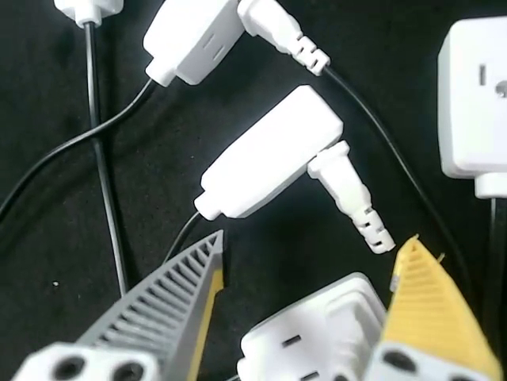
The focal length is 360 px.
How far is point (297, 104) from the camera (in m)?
0.11
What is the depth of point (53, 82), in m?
0.18
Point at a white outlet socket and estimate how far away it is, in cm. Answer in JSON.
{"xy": [312, 341], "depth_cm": 11.5}
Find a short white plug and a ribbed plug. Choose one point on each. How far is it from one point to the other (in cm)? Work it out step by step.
Short white plug: at (352, 198), depth ≈ 11.8 cm
Ribbed plug: at (277, 28), depth ≈ 12.8 cm
Offset in the image plane ≈ 6.4 cm
Depth offset = 12.8 − 11.8 = 1.0 cm
Total distance = √(offset in the image plane² + depth offset²) = √(6.4² + 1.0²) = 6.5 cm
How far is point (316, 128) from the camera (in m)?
0.11
